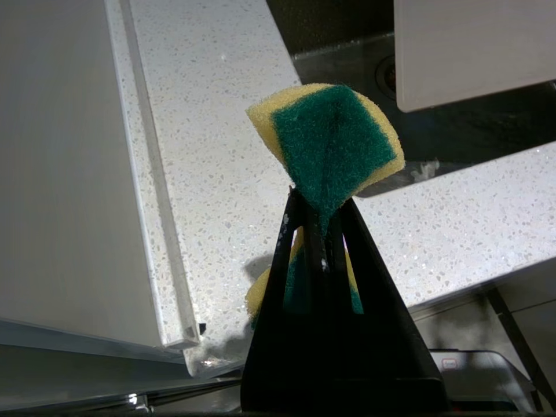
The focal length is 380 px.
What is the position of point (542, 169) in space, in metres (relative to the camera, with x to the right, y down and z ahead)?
(0.222, -0.033, 0.309)

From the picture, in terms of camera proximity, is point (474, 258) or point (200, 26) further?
point (200, 26)

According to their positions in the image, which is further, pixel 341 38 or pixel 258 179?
pixel 341 38

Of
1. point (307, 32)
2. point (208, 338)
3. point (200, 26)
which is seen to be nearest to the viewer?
point (208, 338)

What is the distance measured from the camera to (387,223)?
288mm

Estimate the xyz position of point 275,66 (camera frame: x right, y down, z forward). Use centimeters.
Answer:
(-0.3, -13.7, 36.6)

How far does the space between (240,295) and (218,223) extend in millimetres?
60

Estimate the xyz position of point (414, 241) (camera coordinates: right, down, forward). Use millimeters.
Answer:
(103, 25, 281)

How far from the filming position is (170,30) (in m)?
0.39

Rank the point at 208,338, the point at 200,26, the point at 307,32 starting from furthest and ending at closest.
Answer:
1. the point at 307,32
2. the point at 200,26
3. the point at 208,338

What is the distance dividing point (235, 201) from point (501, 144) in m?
0.48

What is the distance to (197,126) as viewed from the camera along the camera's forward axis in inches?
13.16

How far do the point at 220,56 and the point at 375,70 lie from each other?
0.38 metres

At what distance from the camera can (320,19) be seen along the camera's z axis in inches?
25.30

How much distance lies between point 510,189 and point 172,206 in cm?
27.2

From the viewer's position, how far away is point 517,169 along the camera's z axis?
0.31m

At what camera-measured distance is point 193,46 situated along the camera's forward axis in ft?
1.24

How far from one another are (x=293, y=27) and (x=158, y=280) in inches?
21.17

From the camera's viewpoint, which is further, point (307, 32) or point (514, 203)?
point (307, 32)

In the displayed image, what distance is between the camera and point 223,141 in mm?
327

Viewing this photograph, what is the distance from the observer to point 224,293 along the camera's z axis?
26.8cm

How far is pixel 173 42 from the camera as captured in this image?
0.38m
